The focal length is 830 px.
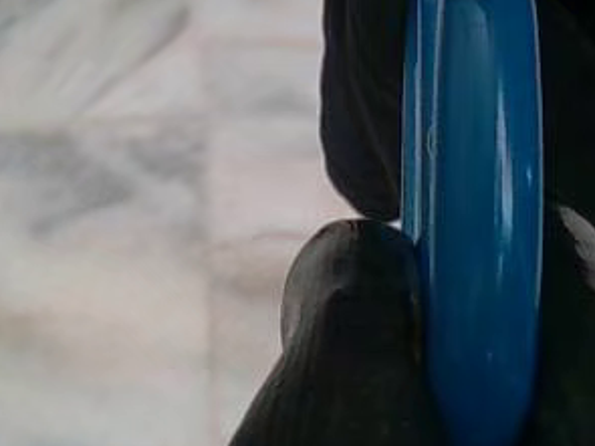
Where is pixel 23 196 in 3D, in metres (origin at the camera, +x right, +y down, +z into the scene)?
(-0.286, -0.028, 0.894)

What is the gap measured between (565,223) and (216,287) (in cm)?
76.8

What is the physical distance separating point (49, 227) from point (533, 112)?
2.818 feet

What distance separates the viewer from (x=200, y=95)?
89.5 cm

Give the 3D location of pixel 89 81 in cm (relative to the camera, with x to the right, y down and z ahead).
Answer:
(-22.5, -15.6, 91.9)

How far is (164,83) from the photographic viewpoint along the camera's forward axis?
905mm

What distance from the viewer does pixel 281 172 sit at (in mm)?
858

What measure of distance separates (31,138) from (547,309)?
2.961 feet

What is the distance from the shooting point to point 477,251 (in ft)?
0.210

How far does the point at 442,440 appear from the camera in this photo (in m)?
0.060

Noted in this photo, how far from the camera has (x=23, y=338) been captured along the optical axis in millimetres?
855

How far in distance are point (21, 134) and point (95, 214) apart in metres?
0.130

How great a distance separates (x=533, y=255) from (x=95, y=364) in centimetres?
81.2

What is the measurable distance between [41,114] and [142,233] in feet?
0.599

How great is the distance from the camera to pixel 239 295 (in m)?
0.830

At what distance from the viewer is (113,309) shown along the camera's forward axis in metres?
0.847

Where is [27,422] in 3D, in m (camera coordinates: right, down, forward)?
(-0.261, 0.195, 0.830)

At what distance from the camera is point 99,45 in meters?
0.930
